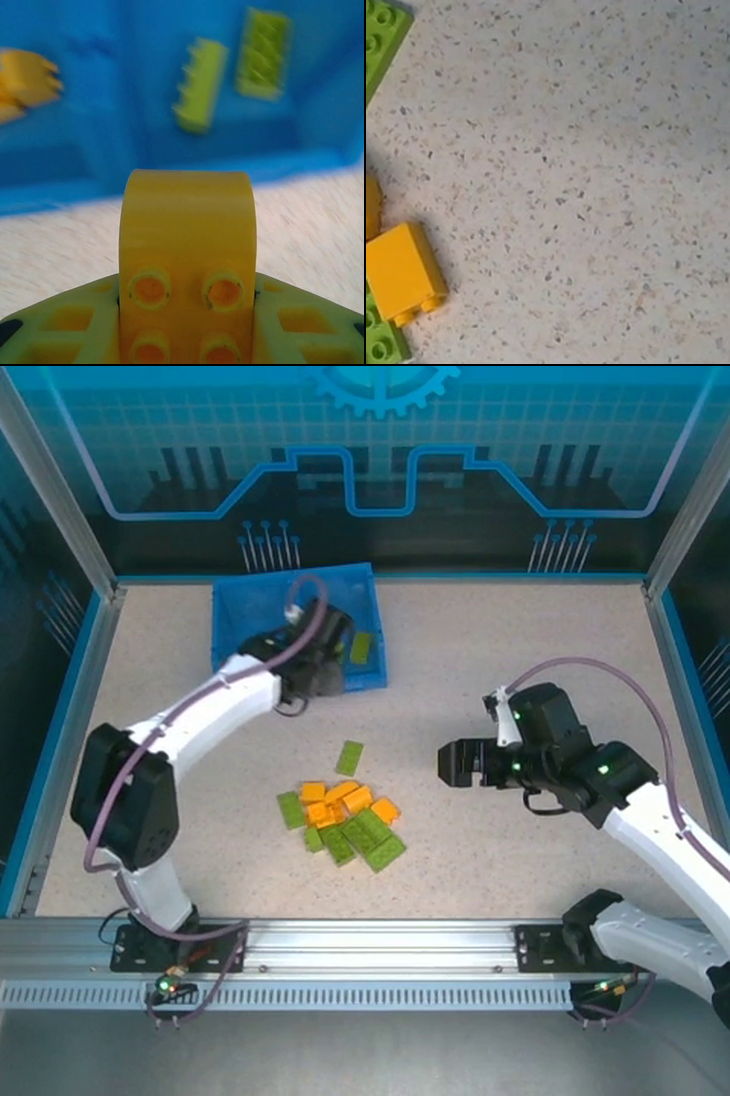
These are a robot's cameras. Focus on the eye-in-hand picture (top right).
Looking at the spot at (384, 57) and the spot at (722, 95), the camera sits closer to the spot at (722, 95).
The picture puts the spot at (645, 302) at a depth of 0.267 meters.
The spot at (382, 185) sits 0.313 meters from the camera.
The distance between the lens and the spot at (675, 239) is 0.267 meters.
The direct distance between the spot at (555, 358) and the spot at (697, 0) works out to 0.168 meters.
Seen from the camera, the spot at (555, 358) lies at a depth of 0.274 meters.
